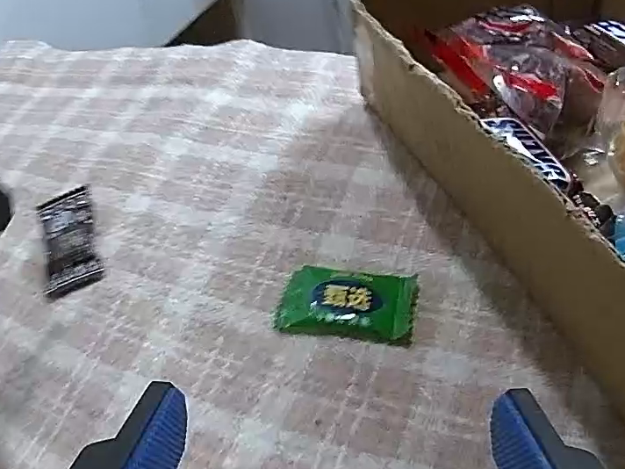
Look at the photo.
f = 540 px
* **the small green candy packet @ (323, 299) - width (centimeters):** 2.2
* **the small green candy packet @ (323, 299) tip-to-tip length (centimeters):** 4.5
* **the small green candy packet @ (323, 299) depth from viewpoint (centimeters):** 17.9
